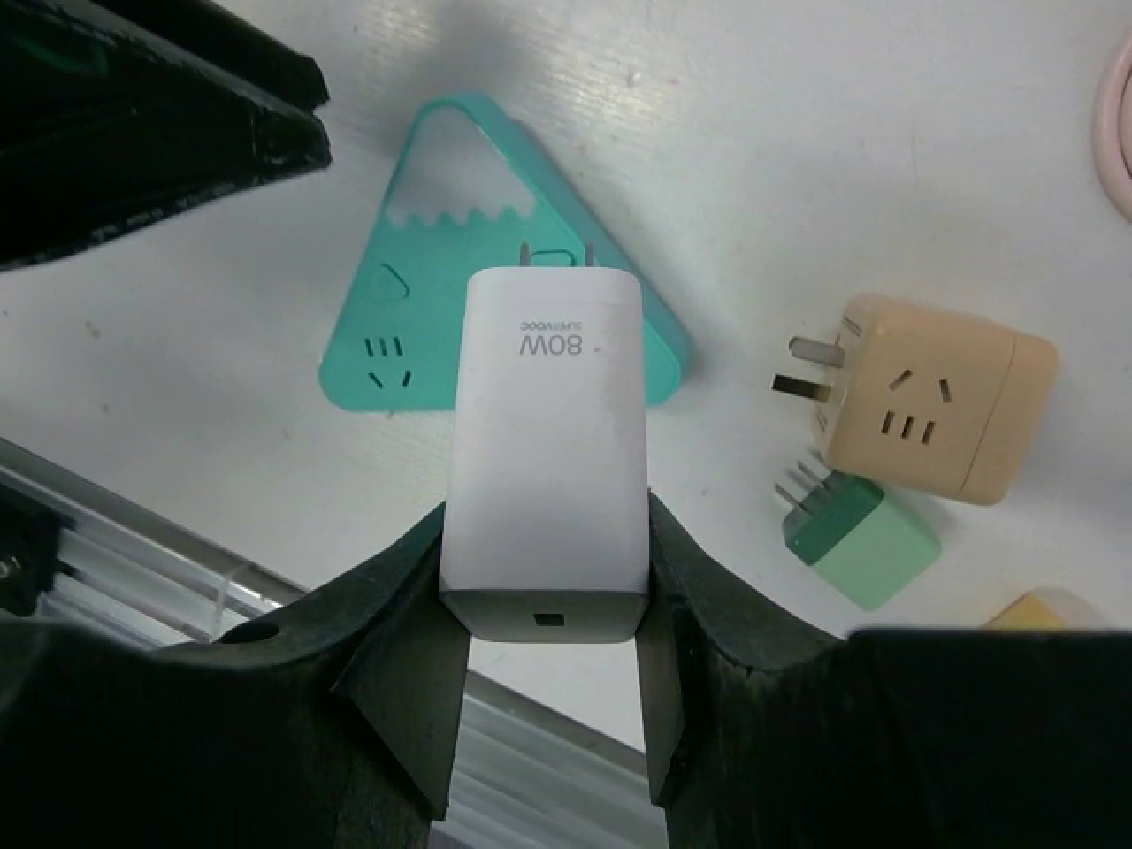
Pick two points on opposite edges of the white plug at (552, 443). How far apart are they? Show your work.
Physical size: about 2.9 cm
Edges: (455, 443), (644, 443)
Apparent size = 644 - 455 = 189 px
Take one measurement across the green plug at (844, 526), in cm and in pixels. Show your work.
Physical size: about 4.9 cm
Edges: (807, 496), (911, 580)
Apparent size = sqrt((911 - 807)^2 + (580 - 496)^2) = 134 px
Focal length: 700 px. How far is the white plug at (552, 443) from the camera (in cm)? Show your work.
Depth = focal length * physical size / apparent size = 700 * 2.9 / 189 = 10.7 cm
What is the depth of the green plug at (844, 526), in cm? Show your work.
Depth = focal length * physical size / apparent size = 700 * 4.9 / 134 = 25.6 cm
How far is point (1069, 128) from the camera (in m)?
0.239
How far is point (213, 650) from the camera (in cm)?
6.9
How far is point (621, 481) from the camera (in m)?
0.104
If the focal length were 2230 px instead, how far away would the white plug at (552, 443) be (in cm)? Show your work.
Depth = focal length * physical size / apparent size = 2230 * 2.9 / 189 = 34.2 cm
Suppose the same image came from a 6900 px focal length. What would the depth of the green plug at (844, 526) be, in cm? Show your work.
Depth = focal length * physical size / apparent size = 6900 * 4.9 / 134 = 252.3 cm
